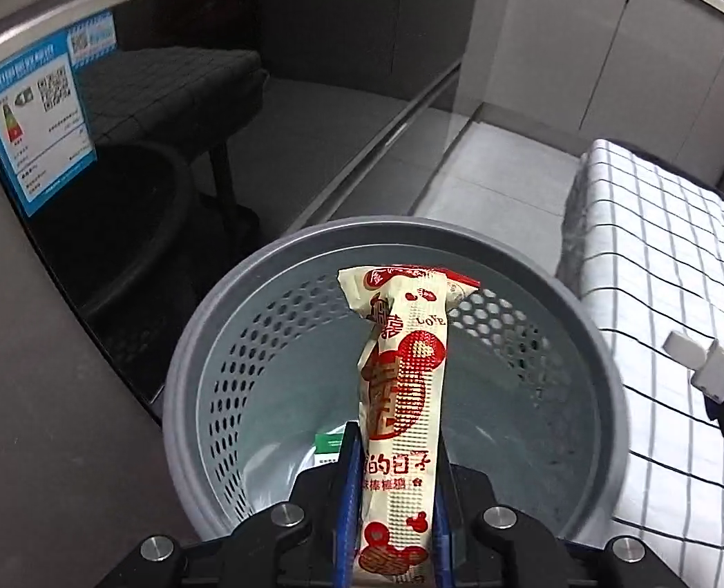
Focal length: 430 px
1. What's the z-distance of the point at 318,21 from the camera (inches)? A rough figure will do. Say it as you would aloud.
Eleven inches
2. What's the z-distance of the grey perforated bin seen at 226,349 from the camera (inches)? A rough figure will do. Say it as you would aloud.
Ten inches
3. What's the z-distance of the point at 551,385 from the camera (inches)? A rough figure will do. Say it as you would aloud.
Eleven inches
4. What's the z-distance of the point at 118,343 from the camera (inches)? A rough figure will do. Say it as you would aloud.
Nine inches
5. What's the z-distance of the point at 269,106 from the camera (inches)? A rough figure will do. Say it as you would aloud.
Eleven inches
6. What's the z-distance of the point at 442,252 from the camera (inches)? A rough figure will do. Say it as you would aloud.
Twelve inches
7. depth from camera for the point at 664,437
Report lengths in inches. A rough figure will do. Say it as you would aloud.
Nine inches
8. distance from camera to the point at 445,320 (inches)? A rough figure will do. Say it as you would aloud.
Four inches
